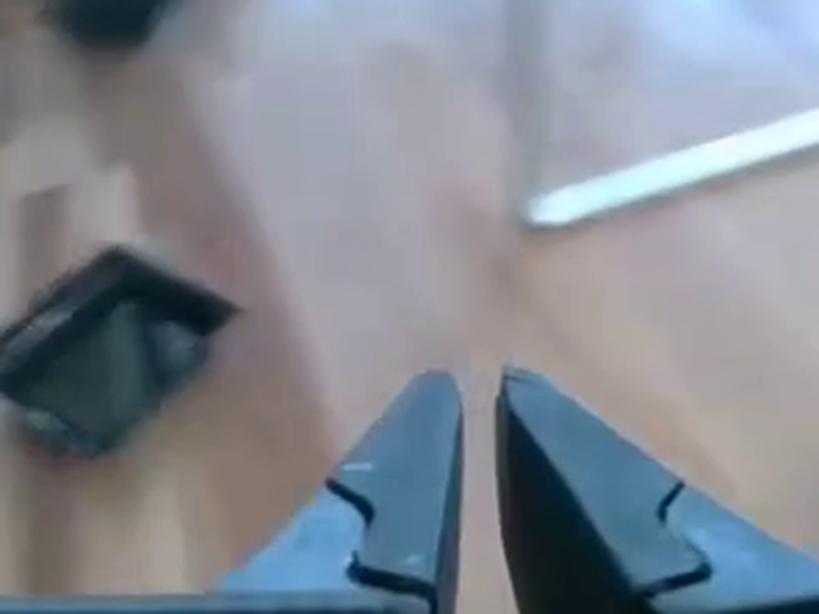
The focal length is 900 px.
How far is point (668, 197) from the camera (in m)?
0.31
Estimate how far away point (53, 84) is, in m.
0.41
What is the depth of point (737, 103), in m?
0.34
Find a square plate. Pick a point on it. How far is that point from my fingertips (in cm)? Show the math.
Where the fingertips would meet: pixel (487, 407), depth ≈ 10.9 cm
Square plate: pixel (100, 347), depth ≈ 27.1 cm
Forward = object depth − fingertip depth = 27.1 − 10.9 = 16.2 cm
Right of the fingertips ≈ -10.1 cm
Down from the fingertips ≈ 1.0 cm
Straight-line distance = √(forward² + right² + down²) = √(16.2² + (-10.1)² + 1.0²) = 19.1 cm
